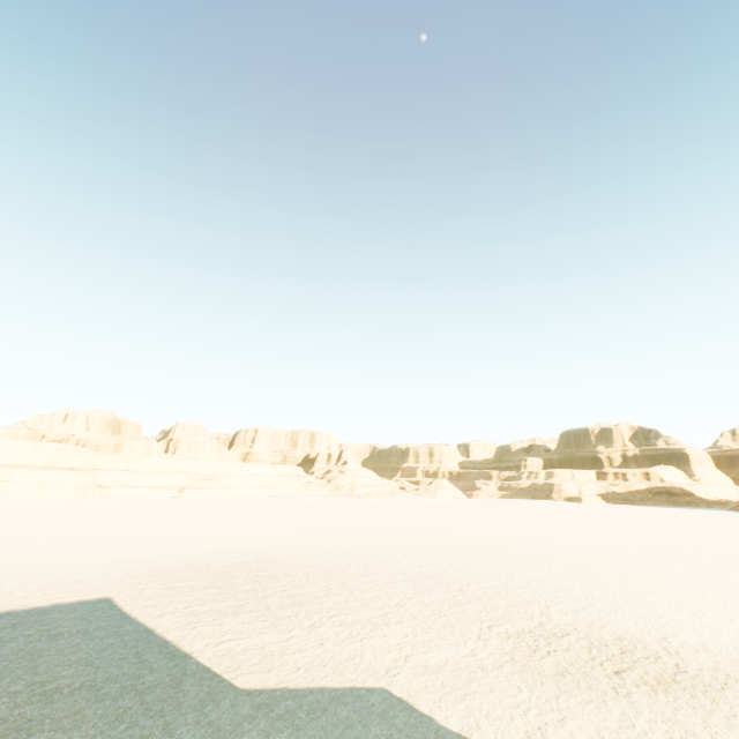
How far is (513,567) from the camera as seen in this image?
2072 centimetres

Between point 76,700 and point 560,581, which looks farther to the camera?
point 560,581

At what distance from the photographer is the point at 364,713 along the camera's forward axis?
24.5 feet

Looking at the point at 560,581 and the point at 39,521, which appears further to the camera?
the point at 39,521

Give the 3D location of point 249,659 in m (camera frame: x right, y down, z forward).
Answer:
(-3.08, 7.48, 9.52)

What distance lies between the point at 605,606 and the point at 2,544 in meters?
34.4

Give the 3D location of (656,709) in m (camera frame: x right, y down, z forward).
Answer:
(6.06, 7.18, 7.80)

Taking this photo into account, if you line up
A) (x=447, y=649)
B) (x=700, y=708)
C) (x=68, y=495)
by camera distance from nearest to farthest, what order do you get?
(x=700, y=708)
(x=447, y=649)
(x=68, y=495)

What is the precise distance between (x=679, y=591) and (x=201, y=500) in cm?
7116

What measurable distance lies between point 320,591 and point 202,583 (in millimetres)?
5332

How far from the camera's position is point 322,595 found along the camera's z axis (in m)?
15.0

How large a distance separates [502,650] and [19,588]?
18.6 m

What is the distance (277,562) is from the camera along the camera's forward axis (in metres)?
20.5

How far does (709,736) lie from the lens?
7004 mm

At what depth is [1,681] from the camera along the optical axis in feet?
27.1

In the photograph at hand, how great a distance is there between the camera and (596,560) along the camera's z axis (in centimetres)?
2317

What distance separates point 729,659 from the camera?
399 inches

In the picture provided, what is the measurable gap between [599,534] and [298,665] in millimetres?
37032

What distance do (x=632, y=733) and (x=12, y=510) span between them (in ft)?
202

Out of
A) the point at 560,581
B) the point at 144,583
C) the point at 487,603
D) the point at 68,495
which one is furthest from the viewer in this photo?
the point at 68,495

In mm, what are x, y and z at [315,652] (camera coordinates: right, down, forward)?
(-1452, 7666, 9992)

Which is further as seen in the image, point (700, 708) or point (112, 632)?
point (112, 632)

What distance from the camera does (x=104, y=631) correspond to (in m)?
11.1
